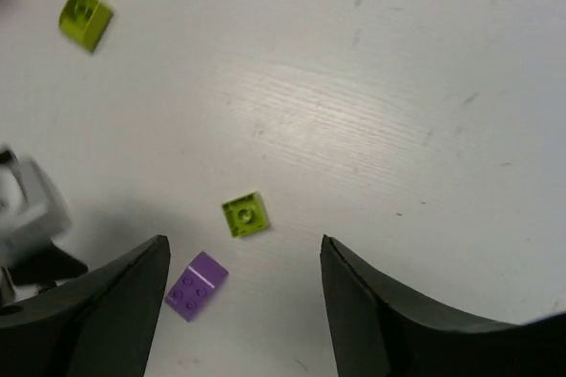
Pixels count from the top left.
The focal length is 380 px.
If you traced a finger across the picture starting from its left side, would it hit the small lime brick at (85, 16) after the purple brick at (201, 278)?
no

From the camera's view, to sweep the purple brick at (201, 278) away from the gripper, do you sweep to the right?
no

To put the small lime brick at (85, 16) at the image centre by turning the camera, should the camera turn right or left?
left

